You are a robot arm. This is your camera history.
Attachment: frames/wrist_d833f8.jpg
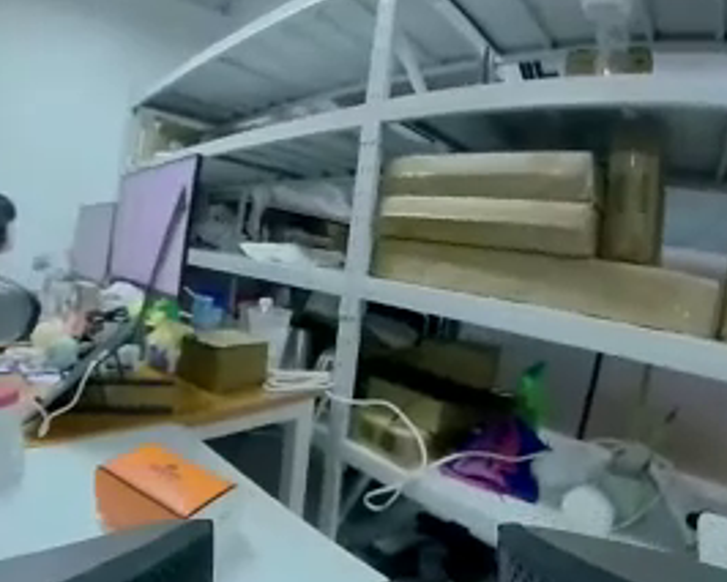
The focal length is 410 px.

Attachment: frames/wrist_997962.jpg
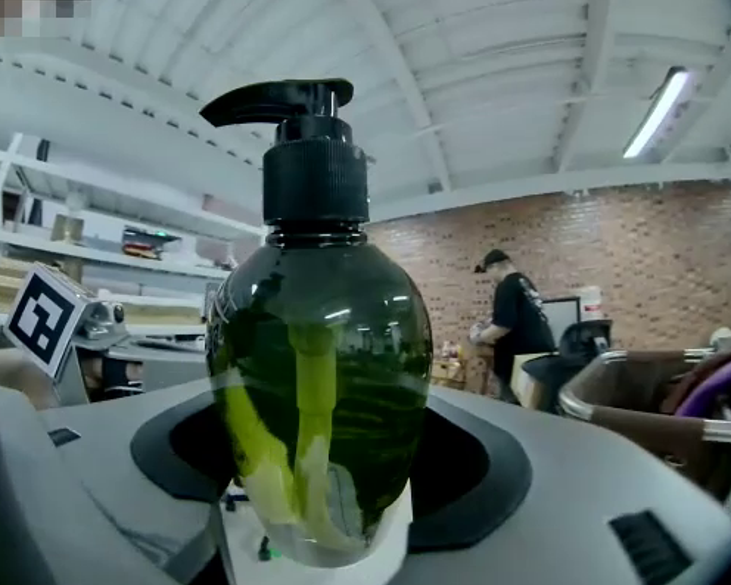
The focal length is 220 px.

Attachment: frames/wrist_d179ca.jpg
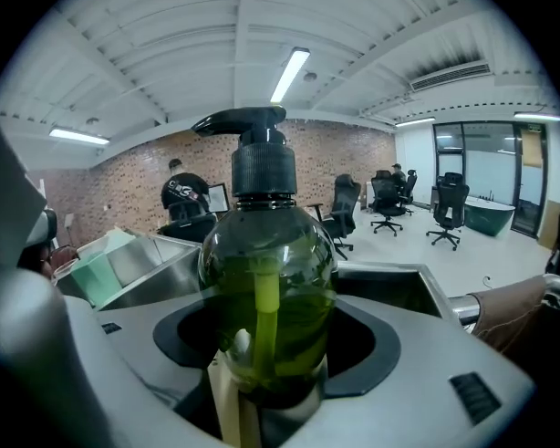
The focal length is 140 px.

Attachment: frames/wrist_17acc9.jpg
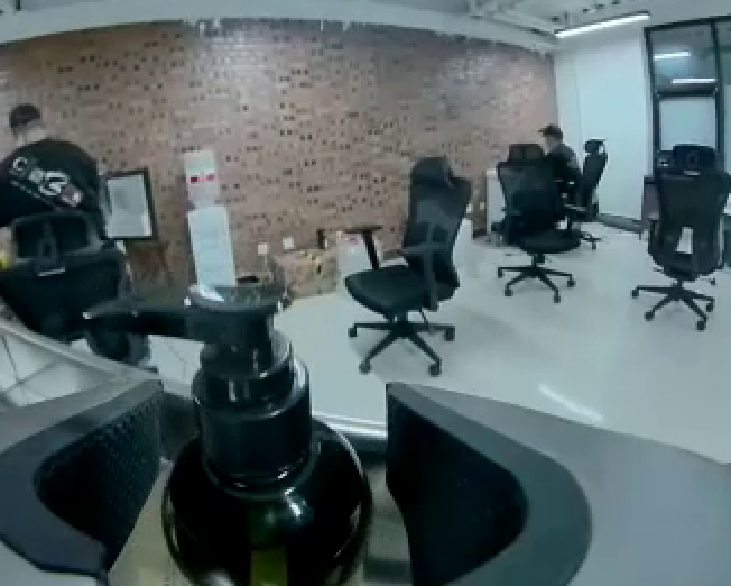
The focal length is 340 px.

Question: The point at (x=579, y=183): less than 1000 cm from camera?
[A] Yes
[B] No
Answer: A

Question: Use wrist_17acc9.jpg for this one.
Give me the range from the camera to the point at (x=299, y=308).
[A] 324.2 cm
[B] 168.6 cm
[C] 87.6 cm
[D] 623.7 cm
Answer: A

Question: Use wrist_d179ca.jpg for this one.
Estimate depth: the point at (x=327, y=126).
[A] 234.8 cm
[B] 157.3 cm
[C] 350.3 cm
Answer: C

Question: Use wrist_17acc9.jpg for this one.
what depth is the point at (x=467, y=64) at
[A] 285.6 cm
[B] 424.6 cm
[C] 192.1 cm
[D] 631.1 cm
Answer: B

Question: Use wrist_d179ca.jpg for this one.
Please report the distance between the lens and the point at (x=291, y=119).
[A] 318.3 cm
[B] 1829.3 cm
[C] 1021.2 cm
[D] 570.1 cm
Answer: A

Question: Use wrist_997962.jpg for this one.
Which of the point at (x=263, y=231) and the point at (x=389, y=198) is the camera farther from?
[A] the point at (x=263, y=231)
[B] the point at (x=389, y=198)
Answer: B

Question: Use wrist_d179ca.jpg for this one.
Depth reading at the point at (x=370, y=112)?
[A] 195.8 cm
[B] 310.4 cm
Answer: B

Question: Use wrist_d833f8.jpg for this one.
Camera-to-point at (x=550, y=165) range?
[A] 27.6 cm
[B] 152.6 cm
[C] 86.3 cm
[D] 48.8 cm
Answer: C

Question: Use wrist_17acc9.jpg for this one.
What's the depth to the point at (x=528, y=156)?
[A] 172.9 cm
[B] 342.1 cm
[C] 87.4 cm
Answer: B

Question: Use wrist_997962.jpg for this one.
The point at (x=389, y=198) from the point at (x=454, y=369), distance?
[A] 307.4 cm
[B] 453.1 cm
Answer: A

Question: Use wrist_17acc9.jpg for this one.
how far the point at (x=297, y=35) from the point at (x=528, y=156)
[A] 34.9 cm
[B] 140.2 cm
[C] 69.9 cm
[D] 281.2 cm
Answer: D

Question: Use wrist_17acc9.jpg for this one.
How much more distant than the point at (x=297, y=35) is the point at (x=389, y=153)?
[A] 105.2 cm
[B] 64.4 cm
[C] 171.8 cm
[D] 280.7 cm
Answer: A

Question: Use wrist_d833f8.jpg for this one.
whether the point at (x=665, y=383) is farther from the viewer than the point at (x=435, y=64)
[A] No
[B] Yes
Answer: B

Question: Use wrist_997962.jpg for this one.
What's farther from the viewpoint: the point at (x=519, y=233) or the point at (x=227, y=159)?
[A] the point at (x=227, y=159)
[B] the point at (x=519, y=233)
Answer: B

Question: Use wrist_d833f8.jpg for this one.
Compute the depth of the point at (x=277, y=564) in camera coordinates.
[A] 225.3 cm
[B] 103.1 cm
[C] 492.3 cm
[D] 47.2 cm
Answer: D

